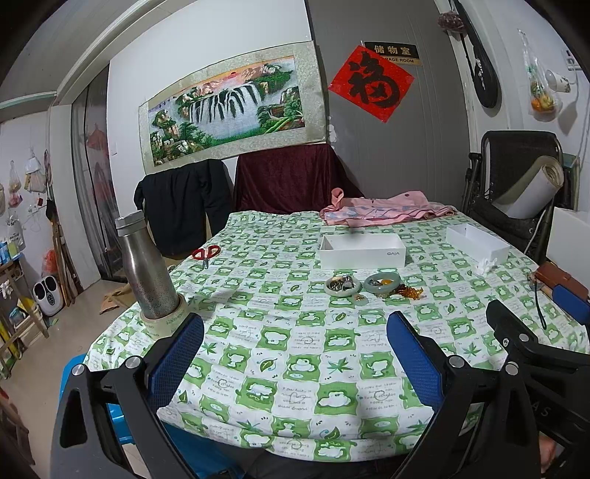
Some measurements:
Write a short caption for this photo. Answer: Robot gripper facing a cluttered table
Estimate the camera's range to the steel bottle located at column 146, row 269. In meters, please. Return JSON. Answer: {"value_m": 0.286}
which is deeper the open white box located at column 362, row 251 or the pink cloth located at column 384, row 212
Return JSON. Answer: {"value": "pink cloth"}
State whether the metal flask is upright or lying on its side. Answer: Upright
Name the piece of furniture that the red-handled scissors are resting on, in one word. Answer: Table
